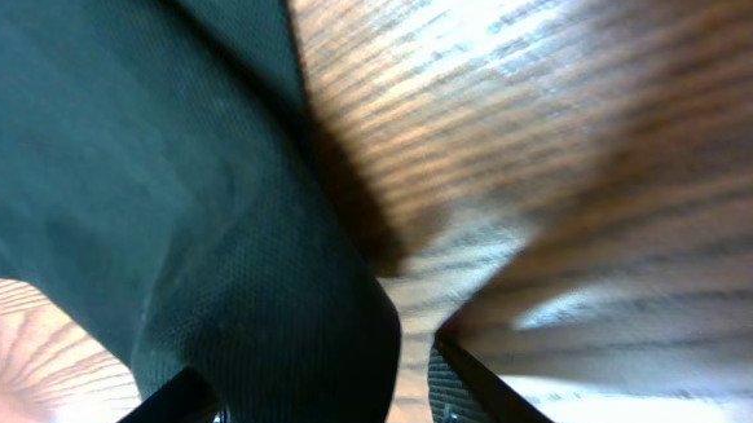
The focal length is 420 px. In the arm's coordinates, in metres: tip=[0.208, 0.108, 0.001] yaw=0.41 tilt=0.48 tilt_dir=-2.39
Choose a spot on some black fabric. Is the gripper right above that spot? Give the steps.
Black fabric: pixel (122, 190)
Where the gripper would land: (361, 316)
Gap right in the picture: about -0.072 m
Gap up in the picture: about 0.020 m
Picture right, in the arm's axes = (cos(yaw), sin(yaw)) = (cos(0.41), sin(0.41)) = (0.917, 0.399)
Picture up, in the arm's axes = (-sin(yaw), cos(yaw)) = (-0.399, 0.917)
Move = gap right * picture right + gap up * picture up = -0.072 * (0.917, 0.399) + 0.020 * (-0.399, 0.917) = (-0.074, -0.010) m
New position = tip + move = (0.208, 0.108) + (-0.074, -0.010) = (0.134, 0.098) m
Distance to move = sqrt((-0.074)^2 + (-0.010)^2) = 0.075 m
Lined up (within 0.02 m)? 0.075 >= 0.02, so no
